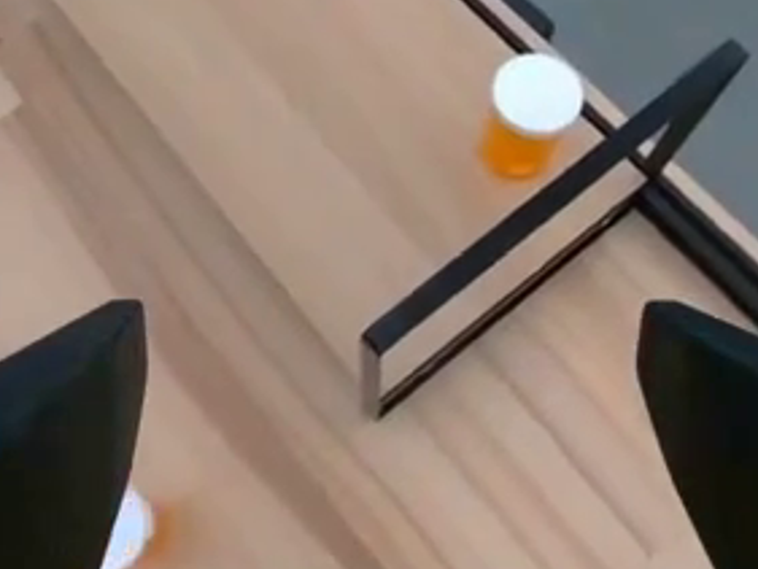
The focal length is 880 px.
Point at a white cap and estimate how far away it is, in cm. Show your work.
Pixel: (538, 87)
Edges: (494, 95), (584, 95)
Size in the image = 584 - 494 = 90 px
True size ~ 4.5 cm
Distance = focal length * true size / size in the image = 880 * 4.5 / 90 = 44.0 cm
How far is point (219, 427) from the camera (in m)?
0.49
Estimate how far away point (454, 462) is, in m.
0.47
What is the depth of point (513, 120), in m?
0.43
